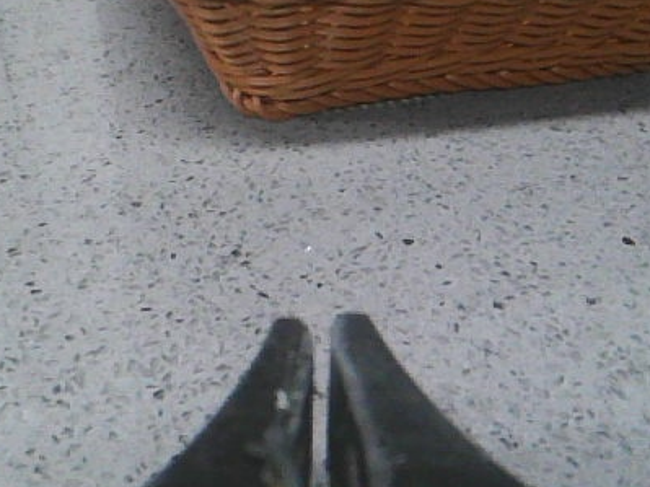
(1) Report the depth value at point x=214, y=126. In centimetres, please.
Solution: 25.0
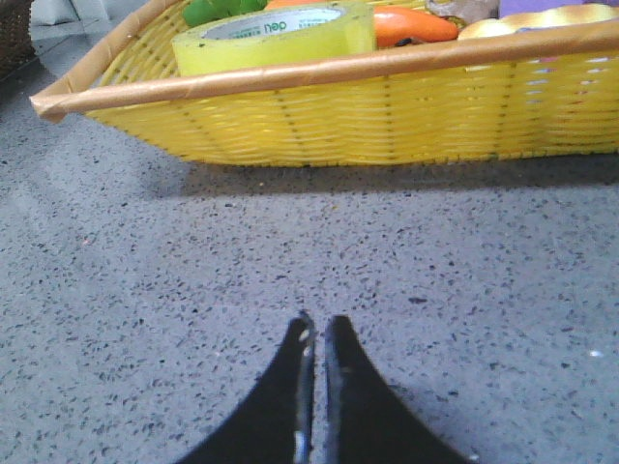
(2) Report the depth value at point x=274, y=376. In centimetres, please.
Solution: 8.6
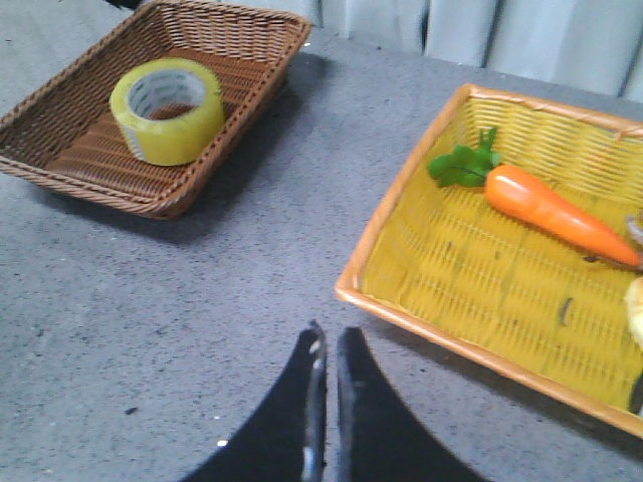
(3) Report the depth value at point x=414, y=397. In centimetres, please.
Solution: 37.4
